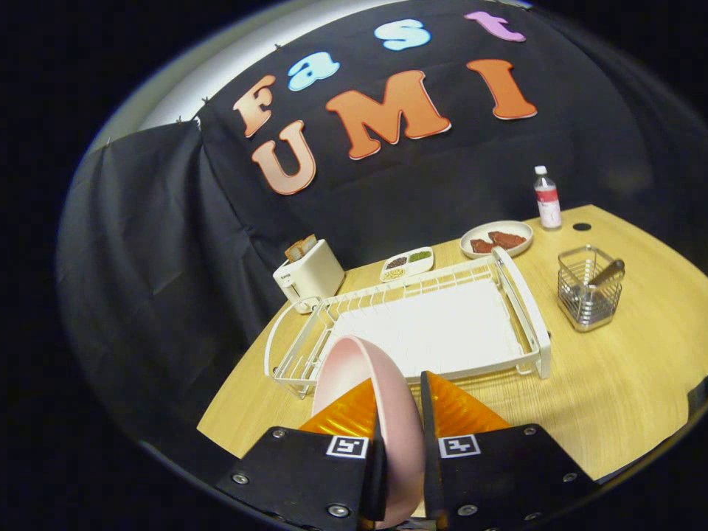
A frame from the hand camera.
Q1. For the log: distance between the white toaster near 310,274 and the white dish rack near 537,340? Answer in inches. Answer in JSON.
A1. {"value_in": 21.4}

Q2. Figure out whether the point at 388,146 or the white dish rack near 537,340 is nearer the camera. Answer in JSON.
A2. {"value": "white dish rack near 537,340"}

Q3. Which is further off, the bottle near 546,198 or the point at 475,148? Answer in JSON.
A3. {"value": "point at 475,148"}

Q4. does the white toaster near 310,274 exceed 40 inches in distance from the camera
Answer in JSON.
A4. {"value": false}

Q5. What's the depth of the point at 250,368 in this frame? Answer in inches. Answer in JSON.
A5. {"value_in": 21.3}

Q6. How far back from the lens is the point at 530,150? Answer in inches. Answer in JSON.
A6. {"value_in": 20.1}

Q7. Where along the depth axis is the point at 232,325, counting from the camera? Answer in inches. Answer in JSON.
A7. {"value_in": 36.9}

